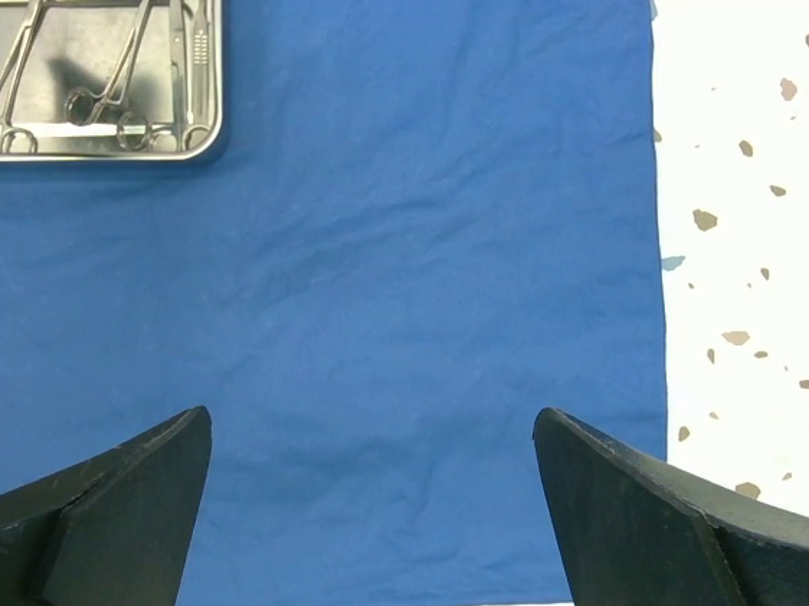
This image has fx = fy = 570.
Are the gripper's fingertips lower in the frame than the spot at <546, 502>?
No.
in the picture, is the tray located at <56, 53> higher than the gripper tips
Yes.
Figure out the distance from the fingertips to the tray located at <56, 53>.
I'd put it at 424 mm.
